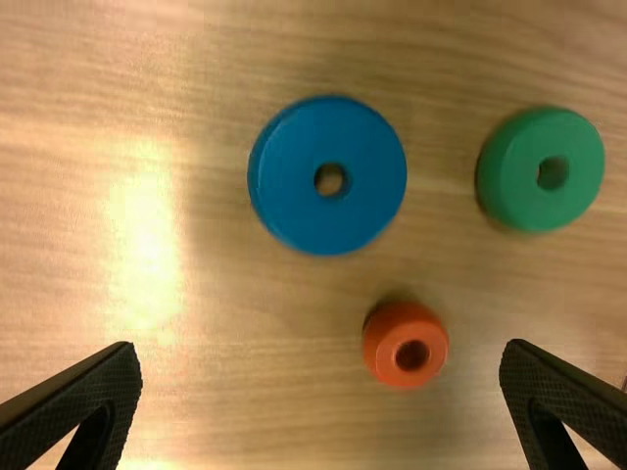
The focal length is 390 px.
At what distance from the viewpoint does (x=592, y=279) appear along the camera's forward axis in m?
0.212

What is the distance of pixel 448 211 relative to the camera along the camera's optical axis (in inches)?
7.33

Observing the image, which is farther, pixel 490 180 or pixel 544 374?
pixel 490 180

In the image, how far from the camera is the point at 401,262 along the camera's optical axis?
0.620 feet

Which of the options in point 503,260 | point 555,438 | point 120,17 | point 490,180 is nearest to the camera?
point 555,438

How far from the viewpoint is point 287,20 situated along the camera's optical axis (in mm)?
153

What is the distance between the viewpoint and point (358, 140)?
0.151m

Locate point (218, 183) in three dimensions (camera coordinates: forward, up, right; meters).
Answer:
(0.165, 0.021, -0.042)

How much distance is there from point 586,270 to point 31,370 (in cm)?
28.4

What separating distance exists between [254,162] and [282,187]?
15mm

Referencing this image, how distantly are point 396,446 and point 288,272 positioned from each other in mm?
126

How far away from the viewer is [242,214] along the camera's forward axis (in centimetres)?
17.0

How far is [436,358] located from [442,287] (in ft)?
0.118

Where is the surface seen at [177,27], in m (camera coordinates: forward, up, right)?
(0.147, 0.080, -0.054)

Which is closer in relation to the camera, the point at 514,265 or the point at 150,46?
the point at 150,46

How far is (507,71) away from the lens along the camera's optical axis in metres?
0.173

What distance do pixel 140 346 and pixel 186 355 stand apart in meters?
0.021

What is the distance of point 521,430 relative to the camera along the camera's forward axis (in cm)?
7.5

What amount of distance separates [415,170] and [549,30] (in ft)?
0.284

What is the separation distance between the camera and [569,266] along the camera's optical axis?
20.7cm

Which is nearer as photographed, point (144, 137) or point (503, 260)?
point (144, 137)

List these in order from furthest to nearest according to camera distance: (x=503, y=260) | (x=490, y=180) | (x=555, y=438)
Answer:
(x=503, y=260), (x=490, y=180), (x=555, y=438)

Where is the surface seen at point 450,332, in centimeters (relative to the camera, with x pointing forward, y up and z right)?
(20.5, -5.3, 7.2)
